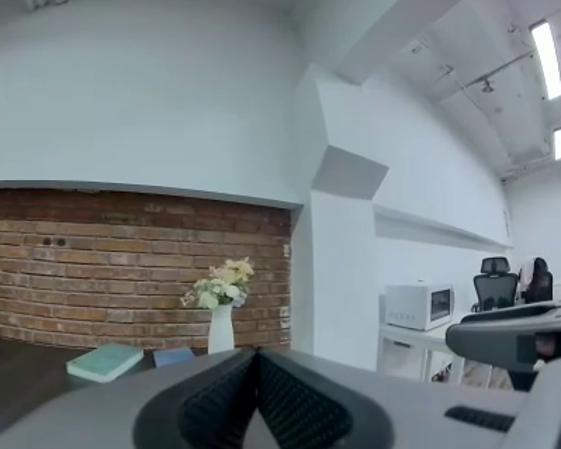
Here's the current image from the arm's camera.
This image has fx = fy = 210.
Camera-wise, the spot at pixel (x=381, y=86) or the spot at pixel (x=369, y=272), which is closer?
Checking the spot at pixel (x=381, y=86) against the spot at pixel (x=369, y=272), the one with less depth is the spot at pixel (x=369, y=272).

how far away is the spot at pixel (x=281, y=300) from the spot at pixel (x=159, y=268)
Measured in 3D, the distance from the spot at pixel (x=159, y=268) to the spot at pixel (x=281, y=300) is 23.1 inches.

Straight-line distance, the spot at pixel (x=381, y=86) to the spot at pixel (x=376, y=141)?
The spot at pixel (x=381, y=86) and the spot at pixel (x=376, y=141) sit about 42.7 inches from each other.

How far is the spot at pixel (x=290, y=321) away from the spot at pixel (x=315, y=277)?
The actual distance between the spot at pixel (x=290, y=321) and the spot at pixel (x=315, y=277) is close to 11.7 inches.

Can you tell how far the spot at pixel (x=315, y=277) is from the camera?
The z-distance from the camera to the spot at pixel (x=315, y=277) is 34.5 inches.

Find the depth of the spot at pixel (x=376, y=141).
The spot at pixel (x=376, y=141) is at a depth of 40.4 inches.

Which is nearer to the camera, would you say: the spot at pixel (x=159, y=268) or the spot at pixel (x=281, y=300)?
Between the spot at pixel (x=159, y=268) and the spot at pixel (x=281, y=300), the one that comes first in depth is the spot at pixel (x=159, y=268).

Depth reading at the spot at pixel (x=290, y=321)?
From the lens, the spot at pixel (x=290, y=321) is about 38.9 inches away.

